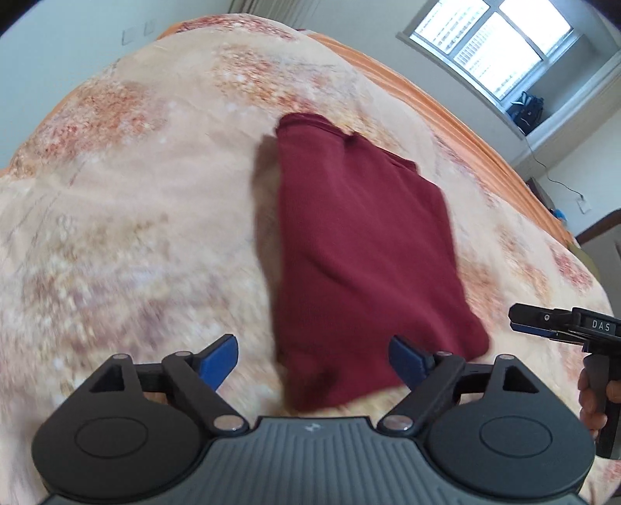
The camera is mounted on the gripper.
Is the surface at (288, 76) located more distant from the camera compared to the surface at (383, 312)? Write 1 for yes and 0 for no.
1
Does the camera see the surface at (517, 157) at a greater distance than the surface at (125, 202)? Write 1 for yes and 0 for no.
1
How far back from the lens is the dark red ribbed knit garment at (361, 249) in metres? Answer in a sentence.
It's about 0.234m away.
